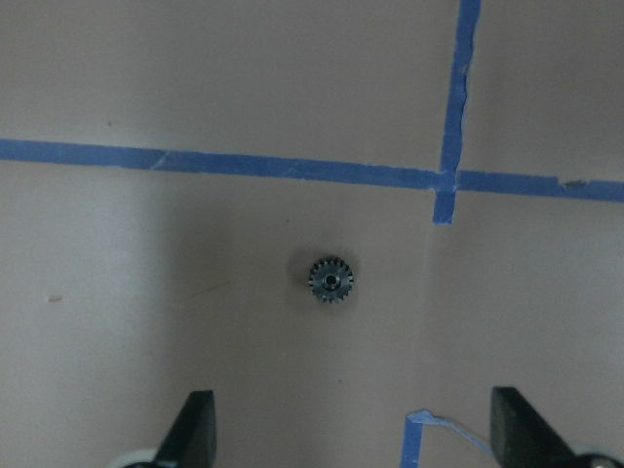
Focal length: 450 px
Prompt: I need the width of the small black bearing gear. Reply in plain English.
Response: It's about 0.022 m across.

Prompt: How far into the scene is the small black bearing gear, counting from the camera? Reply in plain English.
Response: About 0.224 m.

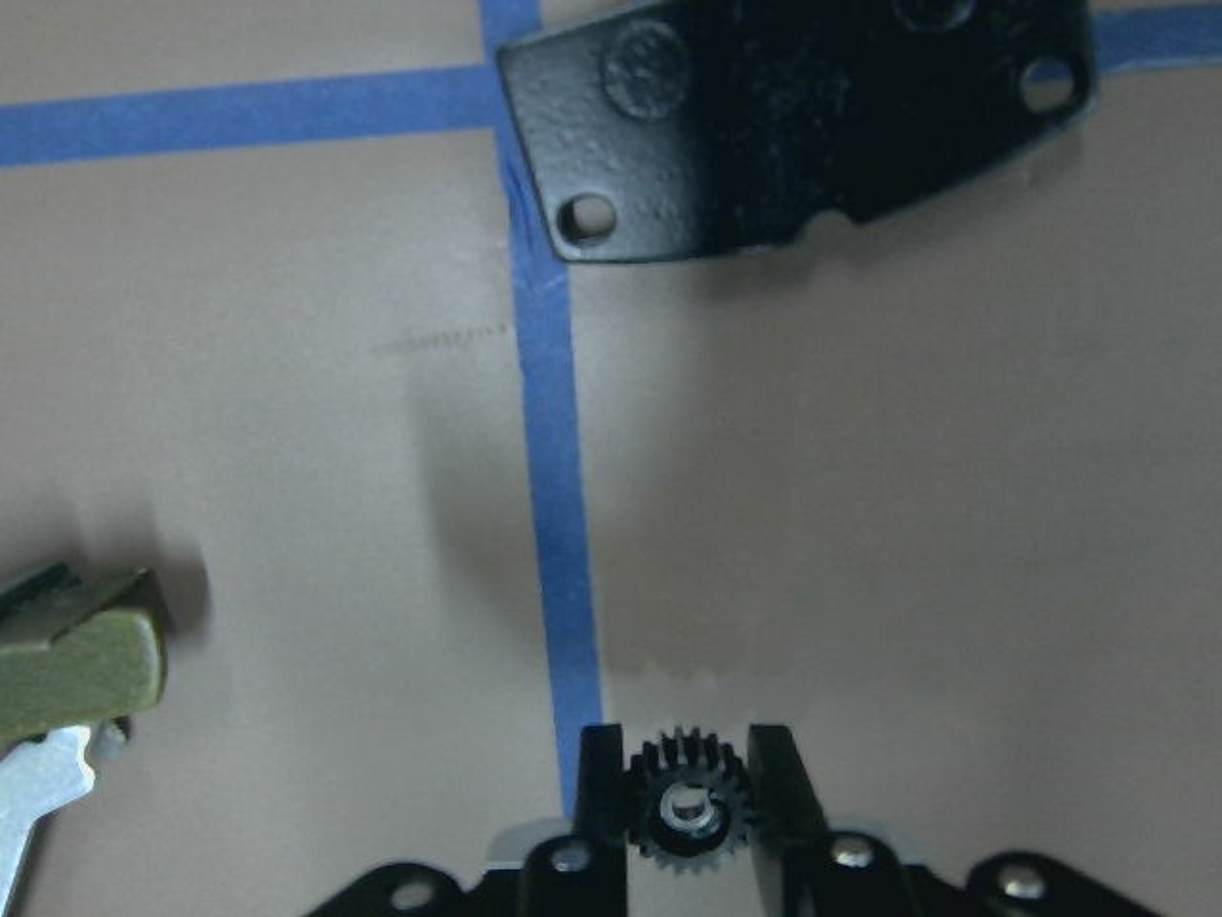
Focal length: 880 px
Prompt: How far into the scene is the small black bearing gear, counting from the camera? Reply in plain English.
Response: About 0.150 m.

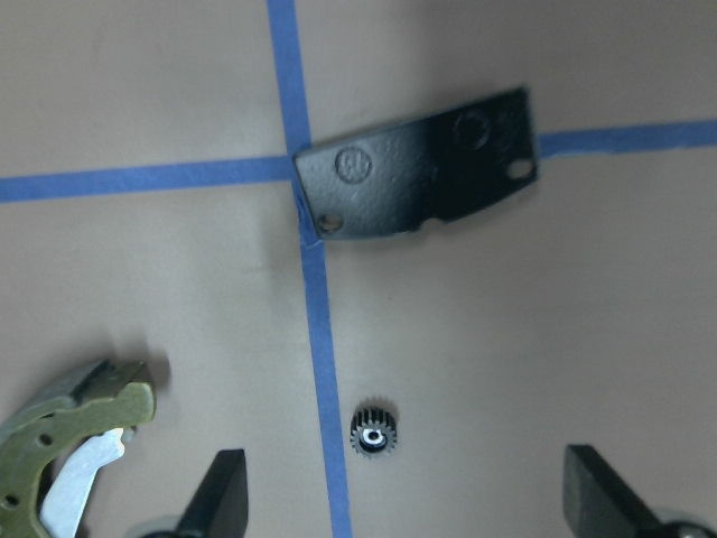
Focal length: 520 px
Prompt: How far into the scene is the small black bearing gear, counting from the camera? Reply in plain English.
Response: About 0.256 m.

